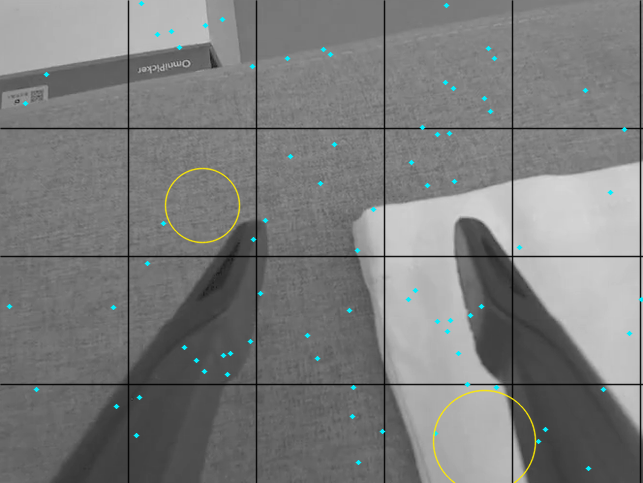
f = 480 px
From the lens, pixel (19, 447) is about 148 millimetres away.
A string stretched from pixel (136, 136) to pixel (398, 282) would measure 107 millimetres.
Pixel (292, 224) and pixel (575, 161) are 97 millimetres apart.
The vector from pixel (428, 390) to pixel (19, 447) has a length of 122 millimetres.
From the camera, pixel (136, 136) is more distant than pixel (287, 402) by 28 millimetres.
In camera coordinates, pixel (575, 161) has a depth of 155 millimetres.
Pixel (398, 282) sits 145 millimetres from the camera.
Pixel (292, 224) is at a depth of 157 millimetres.
